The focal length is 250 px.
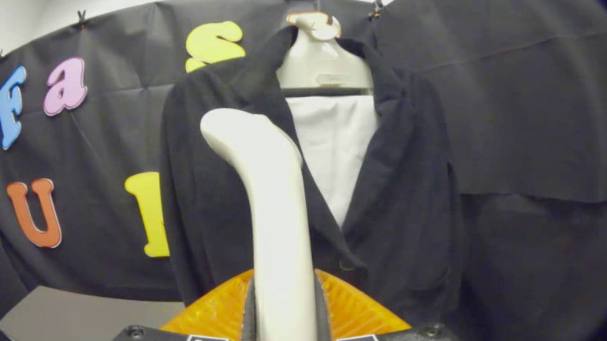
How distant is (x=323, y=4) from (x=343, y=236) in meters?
1.014

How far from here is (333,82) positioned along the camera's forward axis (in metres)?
0.302

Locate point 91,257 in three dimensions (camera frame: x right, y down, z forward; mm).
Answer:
(-717, 345, 578)

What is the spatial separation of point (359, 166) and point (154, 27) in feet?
2.677

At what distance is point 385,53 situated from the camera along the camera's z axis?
83.1 centimetres

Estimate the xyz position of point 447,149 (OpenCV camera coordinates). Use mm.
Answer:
(216, -36, 336)

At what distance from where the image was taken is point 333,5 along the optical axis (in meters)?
0.825

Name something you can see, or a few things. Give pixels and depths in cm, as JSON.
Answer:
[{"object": "dark jacket", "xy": [409, 214], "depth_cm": 30.3}, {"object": "garment steamer", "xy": [273, 238], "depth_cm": 11.7}, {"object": "mannequin", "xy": [322, 61], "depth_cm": 30.4}]

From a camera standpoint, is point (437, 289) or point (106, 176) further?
point (106, 176)

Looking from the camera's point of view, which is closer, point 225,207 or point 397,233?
point 225,207

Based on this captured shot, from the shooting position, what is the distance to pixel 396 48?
30.27 inches

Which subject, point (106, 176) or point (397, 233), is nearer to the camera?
point (397, 233)

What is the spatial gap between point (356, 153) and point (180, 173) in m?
0.204

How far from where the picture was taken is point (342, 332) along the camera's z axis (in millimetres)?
77

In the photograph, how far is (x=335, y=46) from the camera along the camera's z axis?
0.313m

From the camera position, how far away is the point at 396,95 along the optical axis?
0.978 feet

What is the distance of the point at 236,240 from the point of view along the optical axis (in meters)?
0.253

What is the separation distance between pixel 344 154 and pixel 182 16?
797 mm
